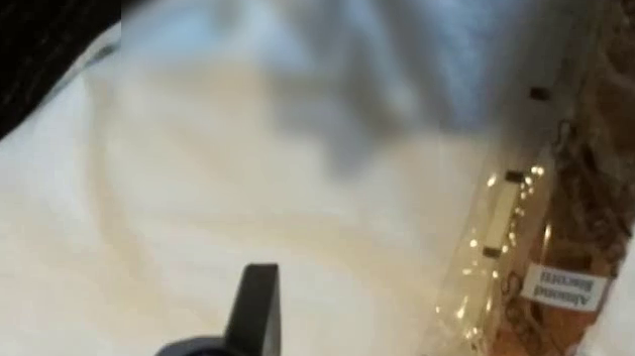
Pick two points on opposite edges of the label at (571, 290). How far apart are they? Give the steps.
Actual span ≈ 2.0 cm
Endpoints: (524, 281), (602, 296)
Span in pixels = √((602 − 524)² + (296 − 281)²) = 79 px
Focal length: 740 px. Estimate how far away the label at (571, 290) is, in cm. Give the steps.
Depth = focal length × actual span ÷ span in pixels = 740 × 2.0 ÷ 79 = 18.7 cm
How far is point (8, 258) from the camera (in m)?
0.22
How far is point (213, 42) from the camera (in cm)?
19.6
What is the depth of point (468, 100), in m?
0.19
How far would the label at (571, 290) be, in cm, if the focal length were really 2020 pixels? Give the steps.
Depth = focal length × actual span ÷ span in pixels = 2020 × 2.0 ÷ 79 = 51.1 cm
